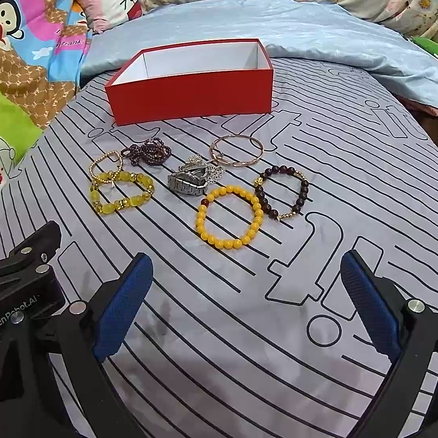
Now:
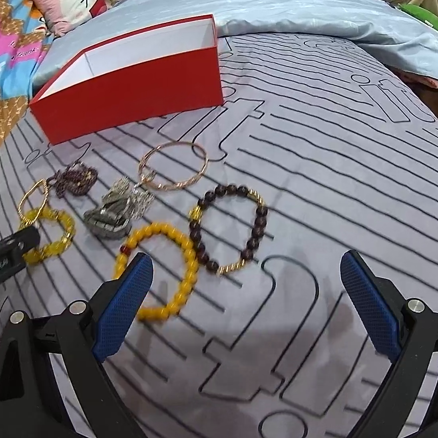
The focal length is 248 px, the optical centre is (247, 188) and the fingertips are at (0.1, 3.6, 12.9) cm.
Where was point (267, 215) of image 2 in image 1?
[308, 186]
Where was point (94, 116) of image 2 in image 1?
[160, 108]
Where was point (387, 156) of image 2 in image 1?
[389, 160]
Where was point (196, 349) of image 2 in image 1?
[262, 267]
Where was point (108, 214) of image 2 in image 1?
[192, 176]
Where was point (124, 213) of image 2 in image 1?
[204, 177]
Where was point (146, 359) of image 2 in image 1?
[222, 277]
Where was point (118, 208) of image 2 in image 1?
[198, 174]
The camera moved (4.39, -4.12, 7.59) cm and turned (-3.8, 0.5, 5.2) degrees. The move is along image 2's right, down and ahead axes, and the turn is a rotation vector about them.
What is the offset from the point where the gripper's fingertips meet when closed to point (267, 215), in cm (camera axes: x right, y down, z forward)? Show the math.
In image 1: (308, 186)
Lens distortion: small
Without the rotation = (308, 186) rotated by (3.8, -0.5, -5.2) degrees = (305, 164)
Disparity in y = 164 − 215 = -51 px
Pixels from centre = 164 − 188 = -24 px
Depth = (focal length × move down − pixels from centre × move ahead) / disparity = (248 × (-4.12) − (-24) × 7.59) / (-51) = (-1021.76 − (-182.16)) / (-51) = -839.6 / (-51) = 16.5 cm
Right of the camera = (x − centre x) × depth / focal length = (267 − 247) × 16.5 / 248 = 1.3 cm
Down from the camera = (y − centre y) × depth / focal length = (215 − 188) × 16.5 / 248 = 1.8 cm
Offset = (right, down, depth) − fingertips = (1.3, 1.8, 16.5) − (0.1, 3.6, 12.9) = (1.2, -1.8, 3.6) cm
Is that point where the fingertips would close? no
